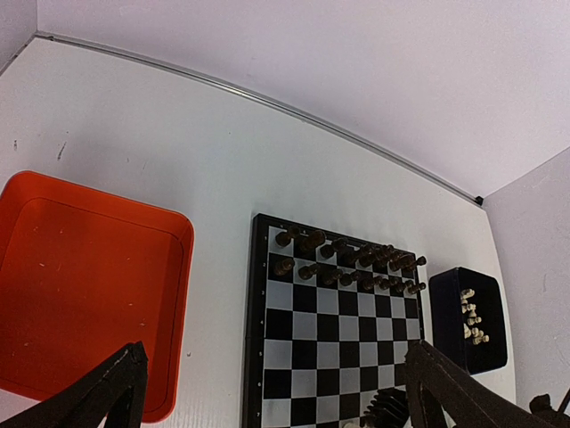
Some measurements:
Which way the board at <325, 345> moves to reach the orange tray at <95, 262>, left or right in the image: left.
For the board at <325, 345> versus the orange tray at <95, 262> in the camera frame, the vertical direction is down.
